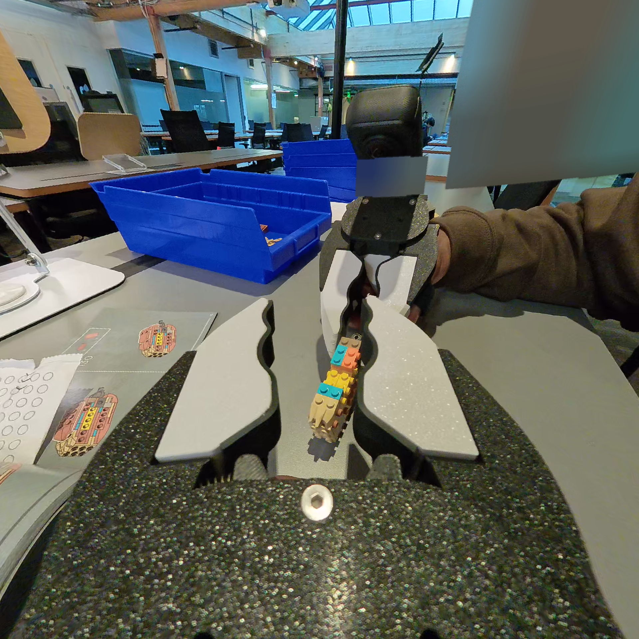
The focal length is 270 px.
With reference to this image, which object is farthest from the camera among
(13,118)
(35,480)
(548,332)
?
(13,118)

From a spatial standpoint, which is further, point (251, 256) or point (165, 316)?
point (251, 256)

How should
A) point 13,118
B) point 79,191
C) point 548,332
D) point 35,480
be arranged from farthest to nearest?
point 79,191, point 13,118, point 548,332, point 35,480

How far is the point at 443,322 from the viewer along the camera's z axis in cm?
30.4

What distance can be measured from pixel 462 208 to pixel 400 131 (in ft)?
0.598

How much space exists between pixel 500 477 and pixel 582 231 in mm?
371

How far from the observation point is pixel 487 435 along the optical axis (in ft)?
0.214

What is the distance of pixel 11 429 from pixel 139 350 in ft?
0.315

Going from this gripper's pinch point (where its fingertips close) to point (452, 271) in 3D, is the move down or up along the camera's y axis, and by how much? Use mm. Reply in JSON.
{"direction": "up", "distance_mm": 46}

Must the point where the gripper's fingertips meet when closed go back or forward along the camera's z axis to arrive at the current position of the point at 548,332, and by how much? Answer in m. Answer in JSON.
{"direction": "forward", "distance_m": 0.149}

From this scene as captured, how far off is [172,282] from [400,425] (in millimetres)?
379

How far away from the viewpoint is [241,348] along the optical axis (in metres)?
0.093

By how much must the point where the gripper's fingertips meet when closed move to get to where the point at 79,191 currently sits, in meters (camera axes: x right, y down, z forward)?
(-1.288, -0.675, 1.293)

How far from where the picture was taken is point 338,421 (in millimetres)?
167

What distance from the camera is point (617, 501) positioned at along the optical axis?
161 mm

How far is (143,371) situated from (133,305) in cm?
12.8

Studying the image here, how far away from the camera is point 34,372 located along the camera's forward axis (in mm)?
190

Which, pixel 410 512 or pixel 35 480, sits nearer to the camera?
pixel 410 512

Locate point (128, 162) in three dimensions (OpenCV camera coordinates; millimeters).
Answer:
(-1153, -950, 1619)

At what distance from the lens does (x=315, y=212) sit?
47.8cm

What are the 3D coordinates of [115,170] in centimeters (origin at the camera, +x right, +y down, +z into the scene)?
(-118.9, -86.7, 156.4)

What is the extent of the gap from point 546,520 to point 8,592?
0.717 ft

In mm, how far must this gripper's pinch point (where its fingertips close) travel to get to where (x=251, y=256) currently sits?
231

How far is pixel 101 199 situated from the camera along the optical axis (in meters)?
0.389

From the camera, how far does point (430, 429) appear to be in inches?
2.62

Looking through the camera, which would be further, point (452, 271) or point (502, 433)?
point (452, 271)

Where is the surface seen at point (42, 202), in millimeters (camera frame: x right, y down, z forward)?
(-1426, -600, 1380)
